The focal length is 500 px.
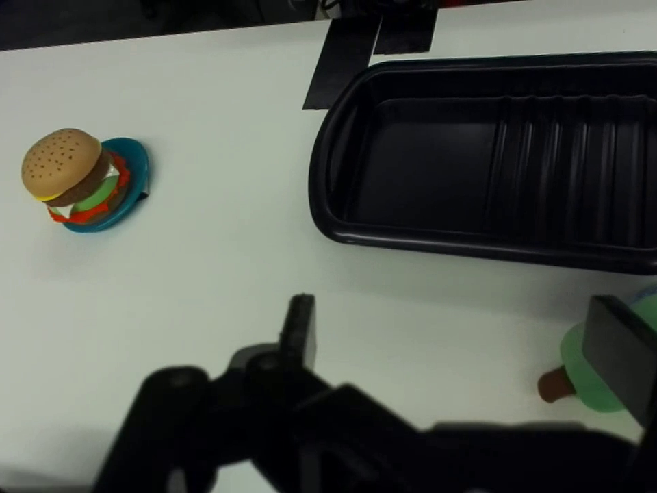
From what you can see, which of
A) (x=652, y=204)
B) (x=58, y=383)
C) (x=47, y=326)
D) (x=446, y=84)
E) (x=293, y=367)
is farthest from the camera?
(x=47, y=326)

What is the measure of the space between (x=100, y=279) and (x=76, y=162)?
0.317ft

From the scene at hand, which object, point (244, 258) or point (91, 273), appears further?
point (91, 273)

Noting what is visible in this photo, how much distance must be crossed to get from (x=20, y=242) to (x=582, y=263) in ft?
1.564

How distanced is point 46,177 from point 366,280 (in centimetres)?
26.9

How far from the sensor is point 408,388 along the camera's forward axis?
1.005ft

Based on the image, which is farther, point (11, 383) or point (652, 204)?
point (11, 383)

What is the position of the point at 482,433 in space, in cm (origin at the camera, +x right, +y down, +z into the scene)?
(2.9, 3.6, 9.5)

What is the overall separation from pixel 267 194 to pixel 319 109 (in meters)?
0.087

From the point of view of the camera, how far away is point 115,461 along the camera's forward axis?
0.088 m

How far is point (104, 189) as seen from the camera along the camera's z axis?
1.414 ft

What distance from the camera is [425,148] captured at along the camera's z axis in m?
0.370

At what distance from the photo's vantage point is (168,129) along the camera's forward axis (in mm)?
479

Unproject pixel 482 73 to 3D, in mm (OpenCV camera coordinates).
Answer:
(111, -124, 355)

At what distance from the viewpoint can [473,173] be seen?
1.138 feet

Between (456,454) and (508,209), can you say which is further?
(508,209)

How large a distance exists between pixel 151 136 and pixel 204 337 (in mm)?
217

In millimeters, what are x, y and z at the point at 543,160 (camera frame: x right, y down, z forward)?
(144, -58, 332)

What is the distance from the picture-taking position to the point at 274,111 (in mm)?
442

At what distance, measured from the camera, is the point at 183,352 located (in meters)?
0.373

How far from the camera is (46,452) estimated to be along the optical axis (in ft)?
1.238

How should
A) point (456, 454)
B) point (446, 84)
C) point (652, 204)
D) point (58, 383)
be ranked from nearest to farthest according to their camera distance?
point (456, 454) < point (652, 204) < point (446, 84) < point (58, 383)

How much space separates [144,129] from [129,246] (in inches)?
4.97
